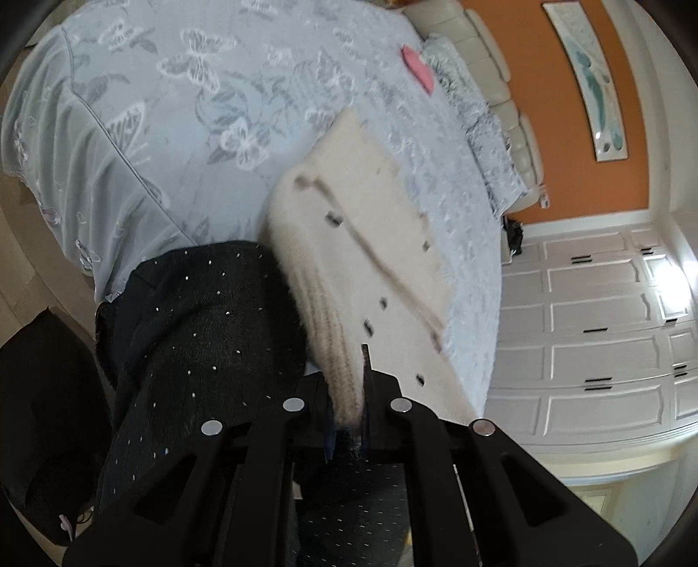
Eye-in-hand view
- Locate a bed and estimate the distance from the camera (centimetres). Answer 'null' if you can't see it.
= 144,144, 19 cm
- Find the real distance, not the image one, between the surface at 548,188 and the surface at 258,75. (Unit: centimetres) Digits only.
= 258
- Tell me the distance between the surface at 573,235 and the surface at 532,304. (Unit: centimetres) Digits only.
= 99
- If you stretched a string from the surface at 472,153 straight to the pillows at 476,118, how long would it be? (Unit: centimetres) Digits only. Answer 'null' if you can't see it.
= 24
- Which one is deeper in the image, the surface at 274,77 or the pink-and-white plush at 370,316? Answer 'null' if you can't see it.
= null
